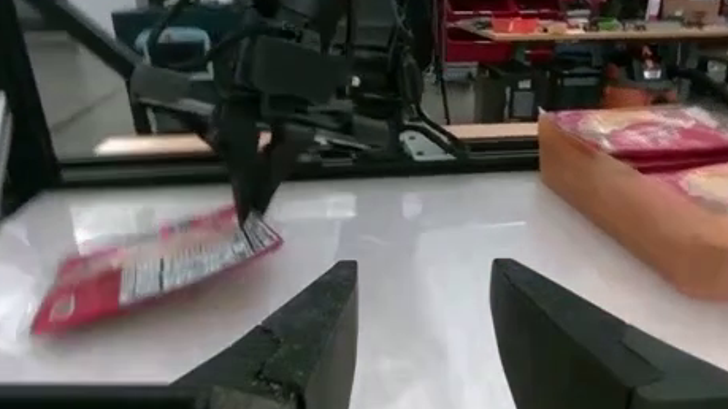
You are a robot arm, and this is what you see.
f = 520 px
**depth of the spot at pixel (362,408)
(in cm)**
Its depth is about 27.2 cm.

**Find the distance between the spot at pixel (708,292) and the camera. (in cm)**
It's roughly 34.5 cm from the lens.

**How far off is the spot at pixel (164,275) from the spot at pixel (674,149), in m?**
I get 0.430 m.

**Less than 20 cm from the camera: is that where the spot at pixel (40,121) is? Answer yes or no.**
No

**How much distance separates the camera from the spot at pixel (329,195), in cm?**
50.9 cm or so.

